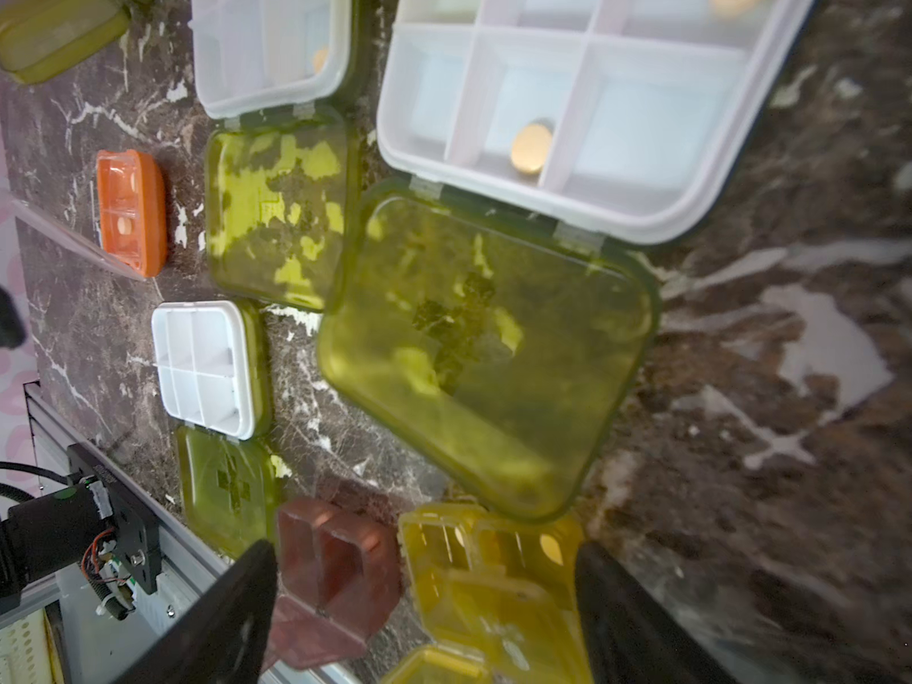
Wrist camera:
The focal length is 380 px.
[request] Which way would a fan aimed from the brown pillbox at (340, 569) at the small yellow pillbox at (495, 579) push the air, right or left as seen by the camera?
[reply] Right
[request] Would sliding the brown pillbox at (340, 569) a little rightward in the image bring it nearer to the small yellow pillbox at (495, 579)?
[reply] Yes
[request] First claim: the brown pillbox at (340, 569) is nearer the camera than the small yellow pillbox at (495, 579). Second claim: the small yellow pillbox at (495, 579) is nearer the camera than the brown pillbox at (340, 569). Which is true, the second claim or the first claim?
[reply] The second claim
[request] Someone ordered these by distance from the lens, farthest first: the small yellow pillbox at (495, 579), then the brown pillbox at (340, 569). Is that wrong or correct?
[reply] Wrong
